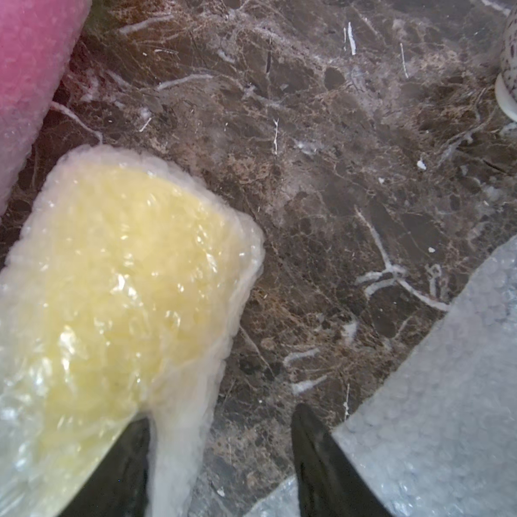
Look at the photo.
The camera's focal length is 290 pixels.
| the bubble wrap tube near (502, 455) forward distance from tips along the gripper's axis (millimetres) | 43 |
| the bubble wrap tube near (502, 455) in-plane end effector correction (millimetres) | right: 164, then down: 87 |
